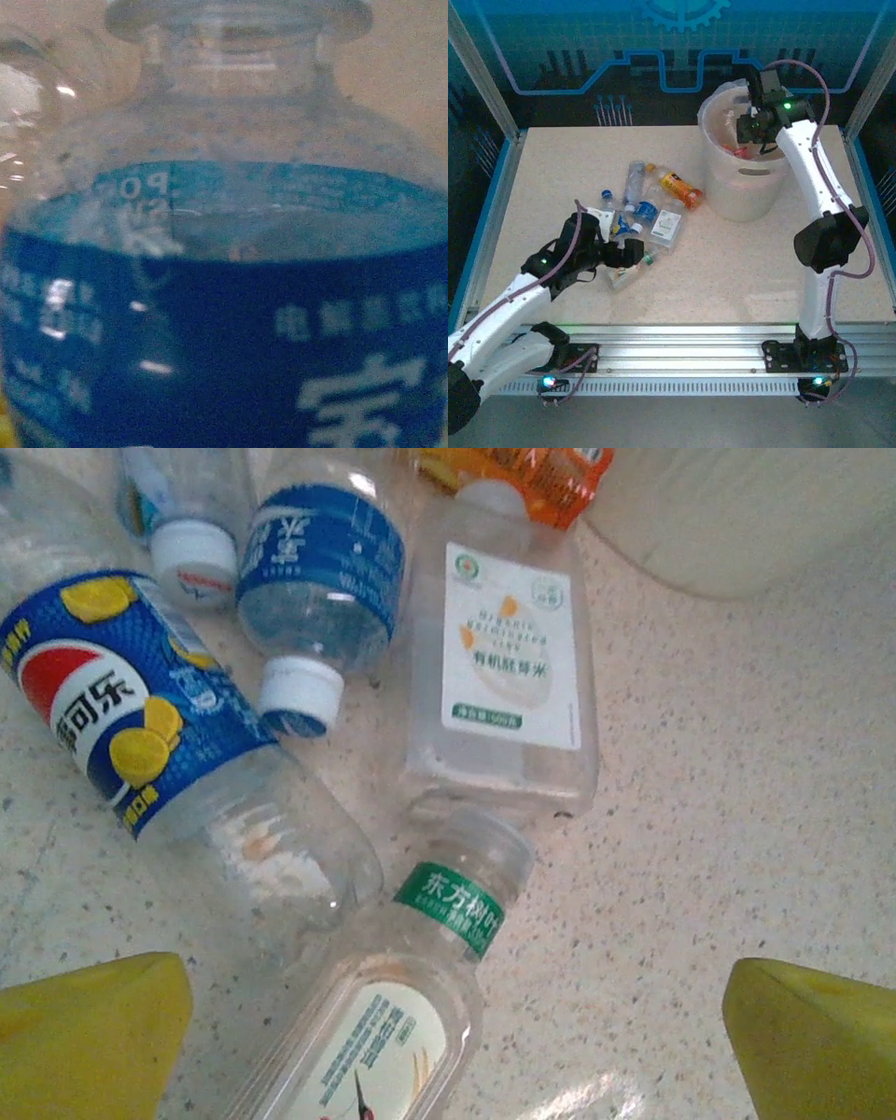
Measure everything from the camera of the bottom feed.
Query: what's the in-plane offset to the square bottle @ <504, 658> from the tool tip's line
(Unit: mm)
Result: right: 19mm, then up: 17mm
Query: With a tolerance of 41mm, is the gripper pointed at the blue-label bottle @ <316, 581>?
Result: no
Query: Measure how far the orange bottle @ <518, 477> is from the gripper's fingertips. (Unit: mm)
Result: 261mm
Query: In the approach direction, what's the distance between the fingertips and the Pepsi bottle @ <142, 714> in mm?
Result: 86mm
